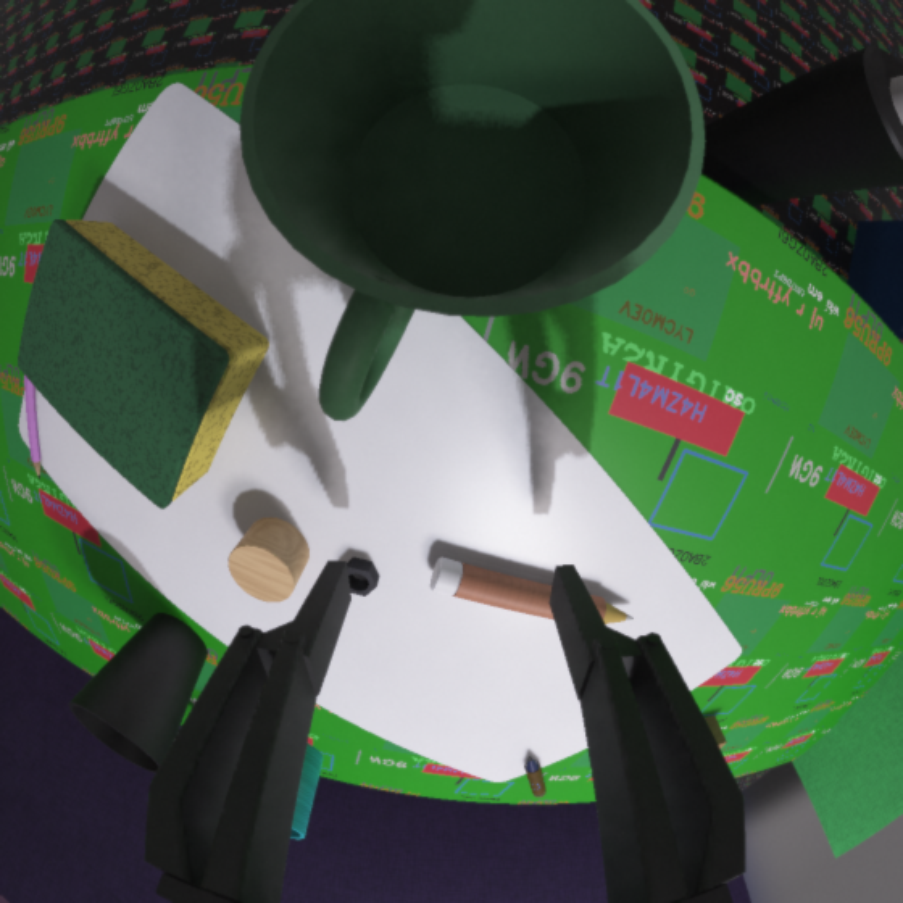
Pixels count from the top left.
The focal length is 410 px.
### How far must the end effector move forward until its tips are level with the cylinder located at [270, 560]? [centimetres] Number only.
1.1

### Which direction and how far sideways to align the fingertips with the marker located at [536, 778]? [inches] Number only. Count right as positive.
2.7

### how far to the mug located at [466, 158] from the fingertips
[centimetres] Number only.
15.5

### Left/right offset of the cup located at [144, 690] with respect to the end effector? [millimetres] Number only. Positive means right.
-171

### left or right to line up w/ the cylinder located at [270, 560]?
left

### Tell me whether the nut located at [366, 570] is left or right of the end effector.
left

